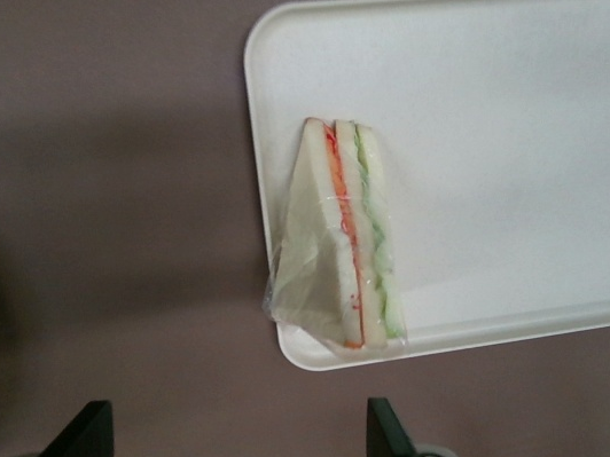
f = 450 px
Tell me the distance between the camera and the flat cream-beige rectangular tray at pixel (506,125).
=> 0.319 metres
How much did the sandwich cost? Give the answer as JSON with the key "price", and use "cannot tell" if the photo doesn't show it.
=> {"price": "cannot tell"}
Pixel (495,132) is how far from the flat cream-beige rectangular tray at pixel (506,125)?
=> 0.009 metres
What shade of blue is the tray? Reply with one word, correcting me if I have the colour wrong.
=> White
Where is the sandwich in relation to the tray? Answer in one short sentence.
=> The sandwich is on the left part of the tray, slightly over its edge.
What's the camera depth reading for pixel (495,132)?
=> 0.319 metres
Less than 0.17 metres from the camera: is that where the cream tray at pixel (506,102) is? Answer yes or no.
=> no
